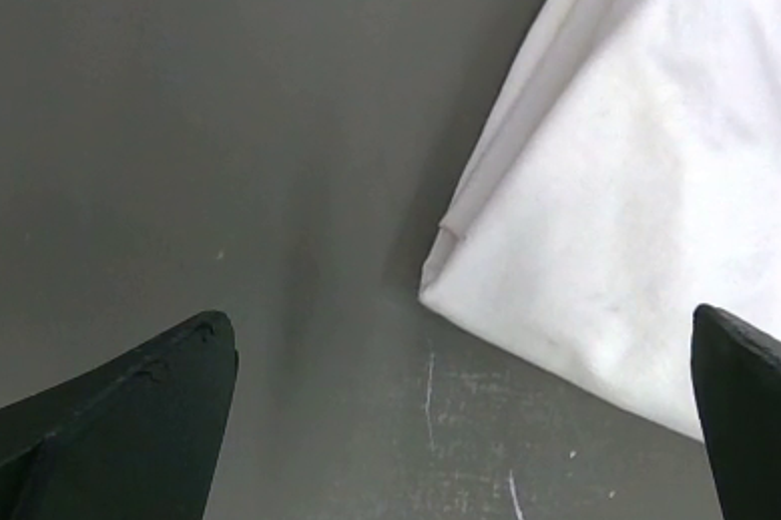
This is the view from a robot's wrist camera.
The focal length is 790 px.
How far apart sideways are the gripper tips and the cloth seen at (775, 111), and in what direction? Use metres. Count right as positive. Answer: 0.102
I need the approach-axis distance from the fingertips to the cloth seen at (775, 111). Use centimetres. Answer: 11.0
